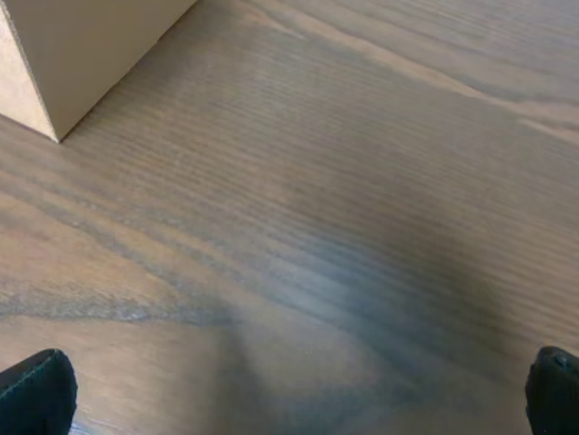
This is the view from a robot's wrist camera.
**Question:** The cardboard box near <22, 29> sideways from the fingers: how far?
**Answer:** 10.2 cm to the left

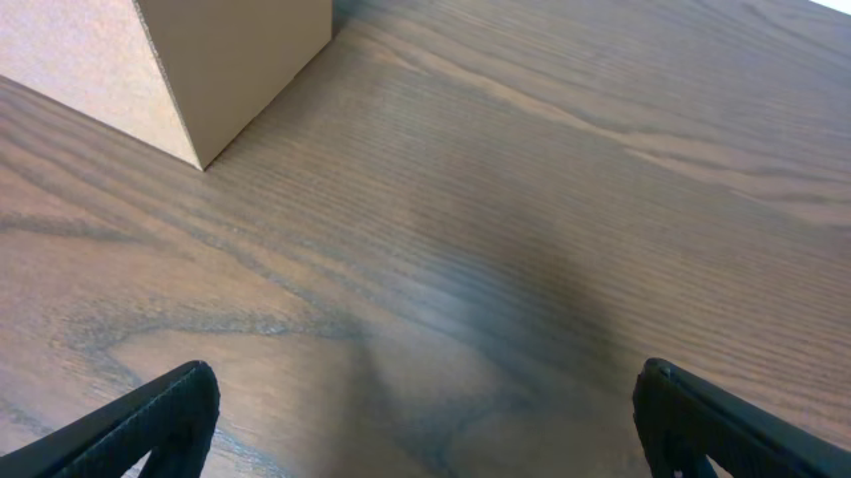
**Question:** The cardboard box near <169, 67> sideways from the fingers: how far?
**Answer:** 10.3 cm to the left

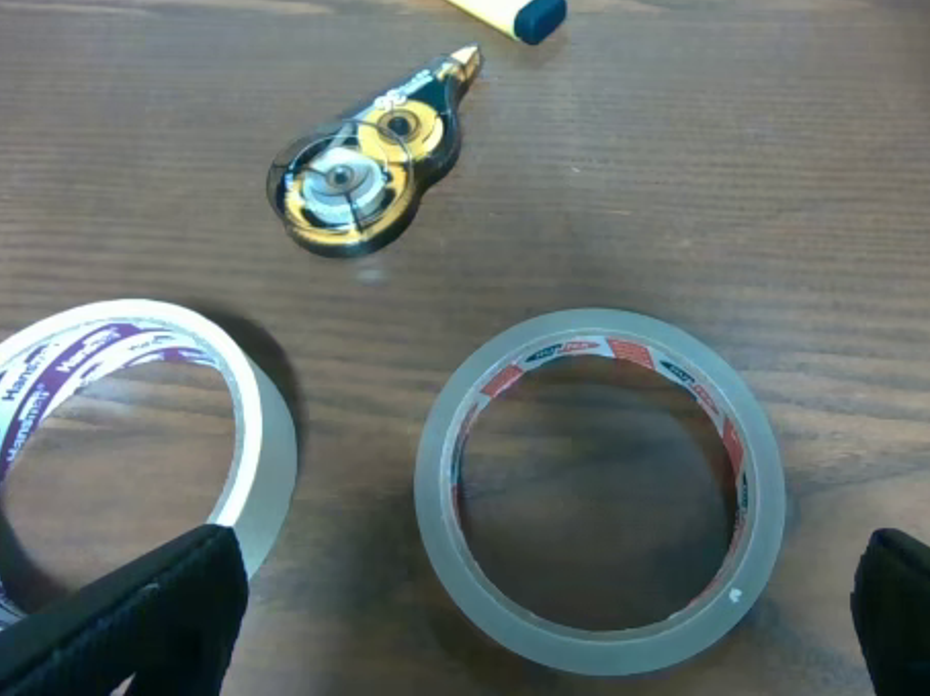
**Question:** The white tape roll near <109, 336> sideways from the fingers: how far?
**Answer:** 12.2 cm to the left

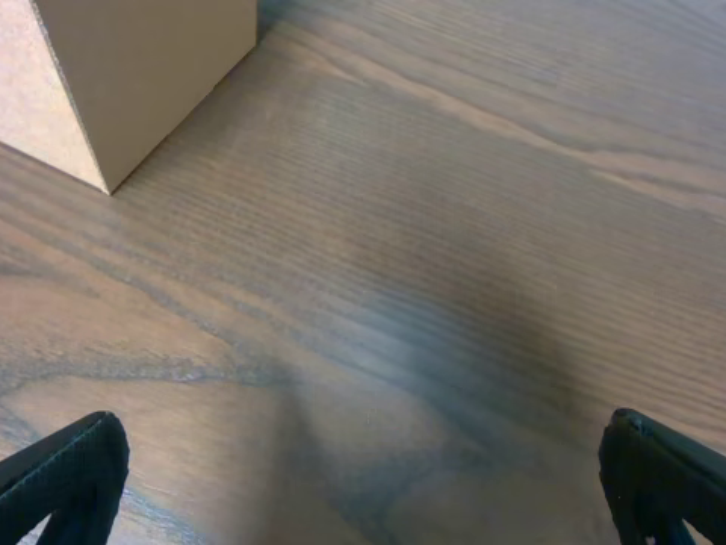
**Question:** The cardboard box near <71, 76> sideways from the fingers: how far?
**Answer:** 10.2 cm to the left

